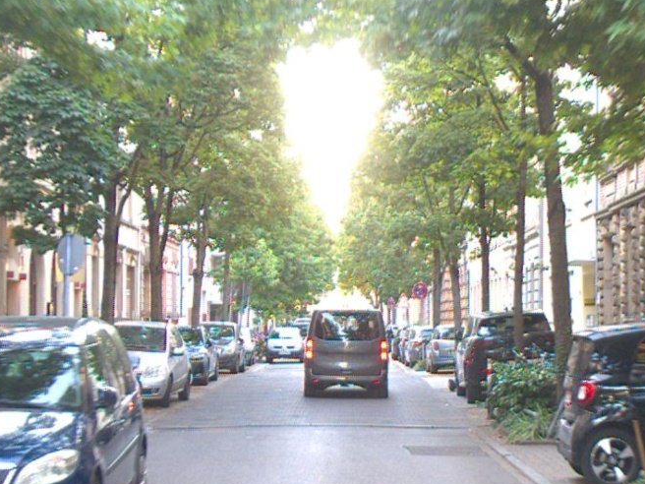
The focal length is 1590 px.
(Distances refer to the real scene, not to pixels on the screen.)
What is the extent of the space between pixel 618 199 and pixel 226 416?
1367cm

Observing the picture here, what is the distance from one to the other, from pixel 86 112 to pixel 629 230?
17.7 metres

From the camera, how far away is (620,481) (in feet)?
49.9

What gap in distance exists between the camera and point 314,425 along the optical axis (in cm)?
2608

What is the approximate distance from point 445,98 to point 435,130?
29.3 inches

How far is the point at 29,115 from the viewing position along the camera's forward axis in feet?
78.8

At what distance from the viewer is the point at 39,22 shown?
11500mm

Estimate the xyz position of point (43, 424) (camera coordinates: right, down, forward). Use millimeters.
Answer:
(-1855, 1160, 10620)

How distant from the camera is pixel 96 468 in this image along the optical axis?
10521 millimetres

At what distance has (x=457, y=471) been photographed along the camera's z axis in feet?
57.9

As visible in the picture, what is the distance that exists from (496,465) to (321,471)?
89.8 inches

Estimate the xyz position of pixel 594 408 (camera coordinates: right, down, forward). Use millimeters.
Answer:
(2644, 1536, 15273)

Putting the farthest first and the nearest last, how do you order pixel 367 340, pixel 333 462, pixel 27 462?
pixel 367 340 → pixel 333 462 → pixel 27 462

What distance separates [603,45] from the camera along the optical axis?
11.3m

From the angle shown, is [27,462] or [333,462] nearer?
[27,462]

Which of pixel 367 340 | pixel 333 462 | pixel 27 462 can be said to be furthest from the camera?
pixel 367 340

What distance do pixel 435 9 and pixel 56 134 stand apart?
12.0 meters

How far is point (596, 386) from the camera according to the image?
15000 millimetres

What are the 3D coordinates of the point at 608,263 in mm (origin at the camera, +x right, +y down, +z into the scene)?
(7568, 541, 41811)

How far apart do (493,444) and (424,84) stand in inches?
434

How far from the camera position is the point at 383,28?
12.4 meters
